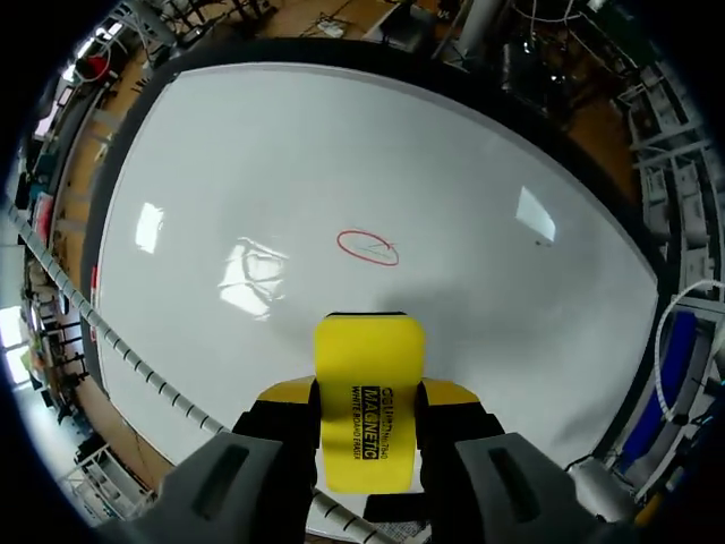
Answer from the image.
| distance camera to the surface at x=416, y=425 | 9 cm |
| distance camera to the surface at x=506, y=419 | 18 cm |
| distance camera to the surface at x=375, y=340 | 10 cm |
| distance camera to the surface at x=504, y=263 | 18 cm |
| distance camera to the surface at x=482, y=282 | 18 cm |
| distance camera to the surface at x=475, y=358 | 18 cm |
